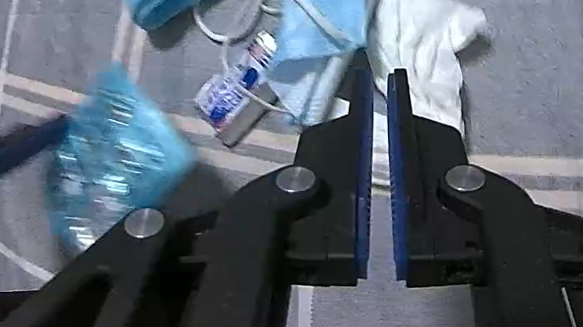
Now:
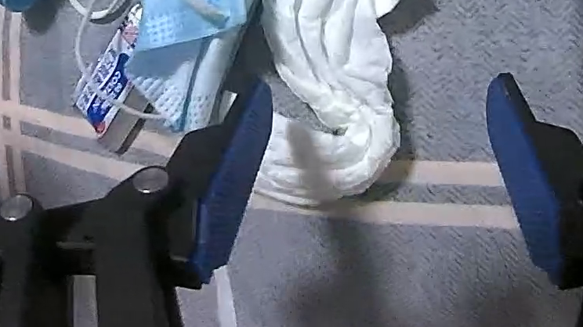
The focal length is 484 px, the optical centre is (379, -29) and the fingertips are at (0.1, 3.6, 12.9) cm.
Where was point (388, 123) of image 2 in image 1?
[457, 124]
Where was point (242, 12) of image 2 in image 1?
[363, 39]
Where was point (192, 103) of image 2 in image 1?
[312, 103]
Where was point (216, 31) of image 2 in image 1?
[338, 52]
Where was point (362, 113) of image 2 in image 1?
[440, 116]
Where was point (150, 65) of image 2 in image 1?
[284, 73]
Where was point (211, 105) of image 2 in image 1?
[326, 105]
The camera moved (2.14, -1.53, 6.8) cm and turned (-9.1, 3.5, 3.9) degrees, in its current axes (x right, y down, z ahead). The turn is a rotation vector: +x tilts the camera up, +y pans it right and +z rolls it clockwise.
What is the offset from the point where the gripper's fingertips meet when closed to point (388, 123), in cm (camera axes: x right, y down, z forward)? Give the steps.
Same point in image 1: (457, 124)
Lens distortion: small
With the camera's turn undone = (457, 124) rotated by (9.1, -3.5, -3.9) degrees = (432, 38)
Disparity in y = 38 - 123 = -85 px
Pixels from centre = 38 - (-29) = 67 px
Depth = (focal length × move down - pixels from centre × move ahead) / disparity = (484 × (-1.53) - 67 × 6.8) / (-85) = (-740.52 - 455.6) / (-85) = -1196.12 / (-85) = 14.1 cm
Right of the camera ≈ 0.3 cm
Down from the camera ≈ 4.6 cm
Offset = (right, down, depth) - fingertips = (0.3, 4.6, 14.1) - (0.1, 3.6, 12.9) = (0.2, 1.0, 1.2) cm
Between the fingers? maybe
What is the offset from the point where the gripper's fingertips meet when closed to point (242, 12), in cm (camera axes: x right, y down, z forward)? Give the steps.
Same point in image 1: (363, 39)
Lens distortion: small
With the camera's turn undone = (363, 39) rotated by (9.1, -3.5, -3.9) degrees = (336, -36)
Disparity in x = 336 - 242 = 94 px
Pixels from centre = 336 - 379 = -43 px
Depth = (focal length × move right - pixels from centre × move ahead) / disparity = (484 × 2.14 - (-43) × 6.8) / 94 = (1035.76 - (-292.4)) / 94 = 1328.16 / 94 = 14.1 cm
Right of the camera ≈ -4.1 cm
Down from the camera ≈ 1.3 cm
Offset = (right, down, depth) - fingertips = (-4.1, 1.3, 14.1) - (0.1, 3.6, 12.9) = (-4.2, -2.3, 1.2) cm
Between the fingers? no
